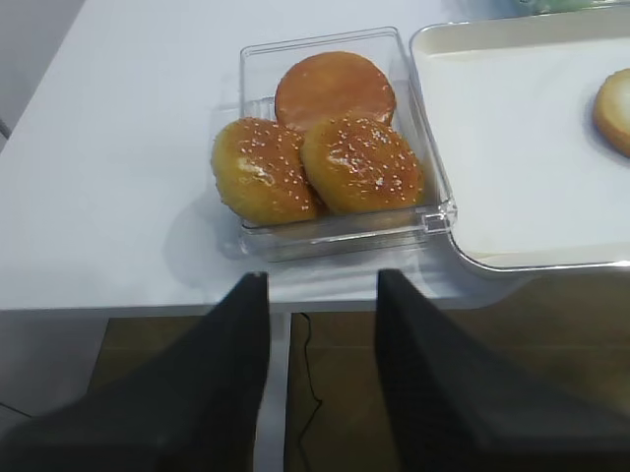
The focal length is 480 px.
How far back from the lens is point [532, 69]?
A) 43 centimetres
B) 90 centimetres
-> A)
Point [504, 341] closer than point [44, 169]?
A) No
B) Yes
-> A)
Point [248, 124] closer than point [170, 21]?
A) No
B) Yes
-> B)
At what distance from the camera does point [517, 283] appear?
A) 74 centimetres
B) 48 centimetres
C) 31 centimetres
D) 114 centimetres
-> C)
Between point [44, 169] and point [517, 283], what's the distance?
A) 39 centimetres
B) 161 centimetres
C) 328 centimetres
D) 79 centimetres
-> A)
I'd like the distance from the camera to point [455, 25].
A) 65 centimetres
B) 30 centimetres
C) 96 centimetres
D) 44 centimetres
-> D)
How far are point [455, 25] and point [248, 124] from each other?
A) 13 centimetres
B) 82 centimetres
C) 44 centimetres
D) 24 centimetres
-> D)
